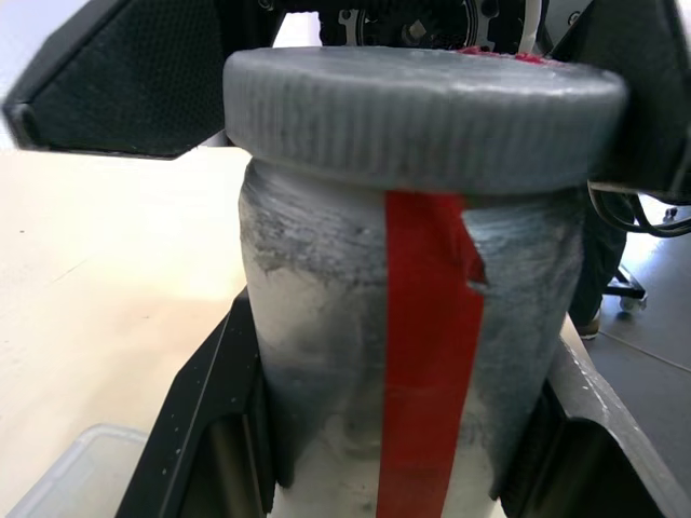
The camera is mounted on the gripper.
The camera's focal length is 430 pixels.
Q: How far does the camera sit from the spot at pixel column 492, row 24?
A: 4.7 in
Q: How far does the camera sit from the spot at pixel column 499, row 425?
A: 2.3 in
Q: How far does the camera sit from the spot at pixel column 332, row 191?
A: 2.2 in
